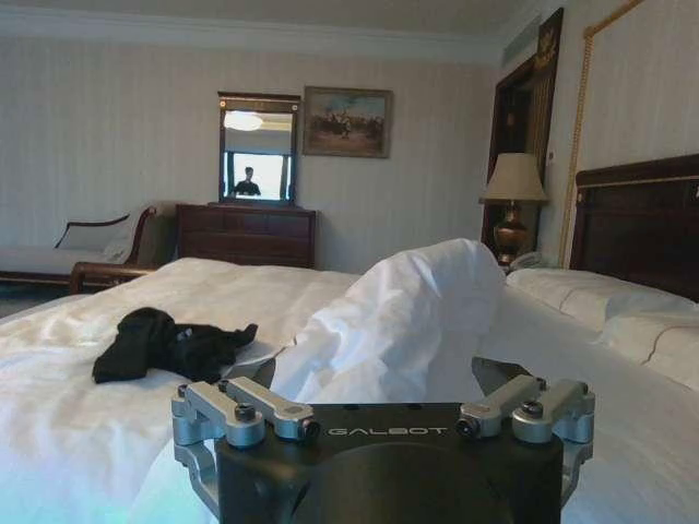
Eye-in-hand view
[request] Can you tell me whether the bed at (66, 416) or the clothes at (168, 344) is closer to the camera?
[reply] bed
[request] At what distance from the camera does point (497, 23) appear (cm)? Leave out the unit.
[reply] 356.1
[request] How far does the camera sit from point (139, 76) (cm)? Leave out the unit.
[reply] 387.5
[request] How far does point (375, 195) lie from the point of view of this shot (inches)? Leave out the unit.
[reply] 159.8
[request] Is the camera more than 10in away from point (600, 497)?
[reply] Yes
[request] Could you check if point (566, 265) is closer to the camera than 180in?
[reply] Yes
